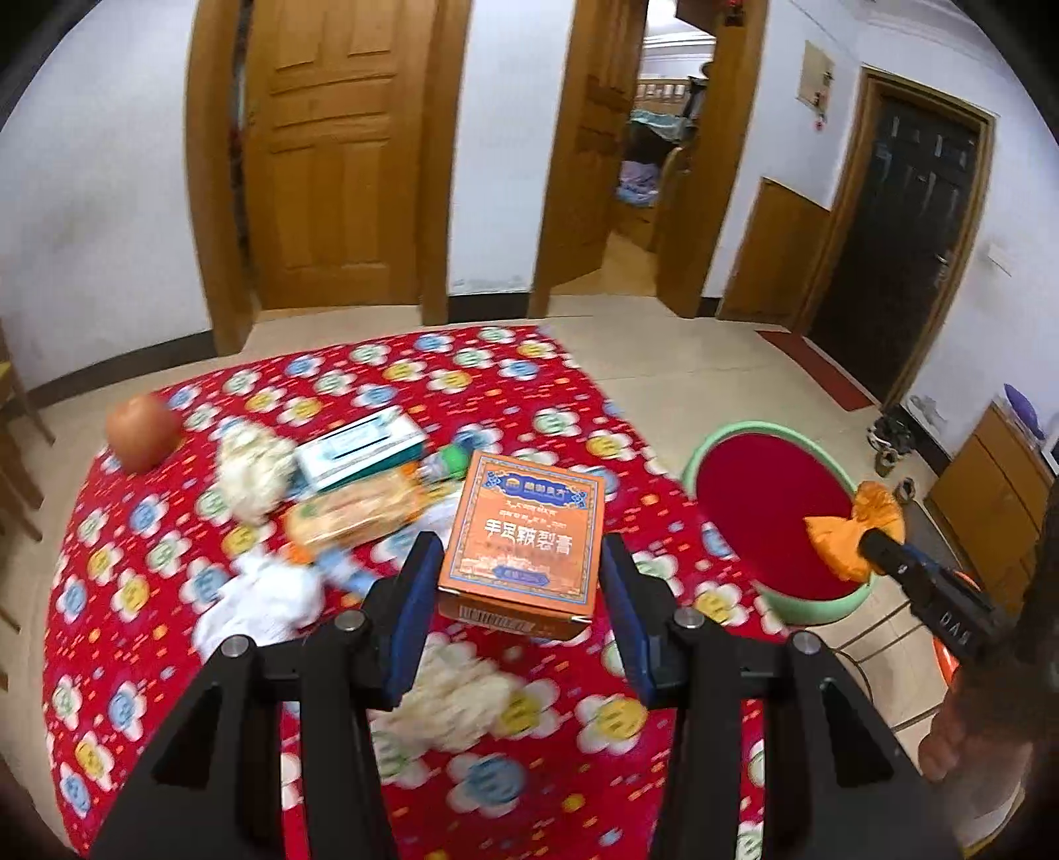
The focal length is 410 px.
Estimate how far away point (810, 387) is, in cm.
170.0
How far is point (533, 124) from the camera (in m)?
1.134
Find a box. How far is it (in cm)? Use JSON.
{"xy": [520, 568], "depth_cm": 10.7}
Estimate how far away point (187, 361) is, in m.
1.230
